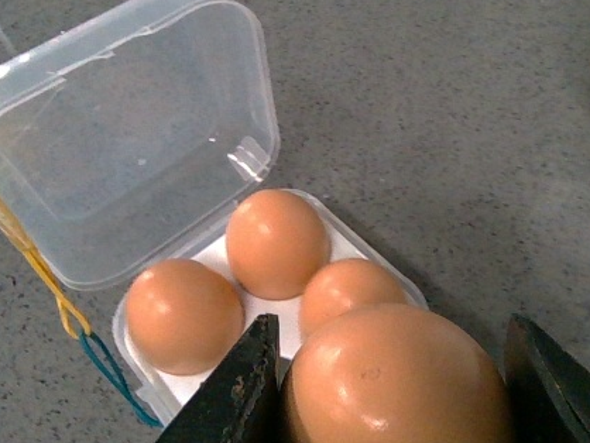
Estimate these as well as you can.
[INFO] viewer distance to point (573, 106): 0.303 meters
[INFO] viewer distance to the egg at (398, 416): 0.080 meters
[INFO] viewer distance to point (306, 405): 0.086 meters
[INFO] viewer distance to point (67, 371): 0.251 meters
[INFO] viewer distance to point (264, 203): 0.227 meters
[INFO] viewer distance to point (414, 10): 0.379 meters
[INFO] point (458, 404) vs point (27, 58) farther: point (27, 58)
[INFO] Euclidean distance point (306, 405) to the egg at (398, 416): 0.014 meters
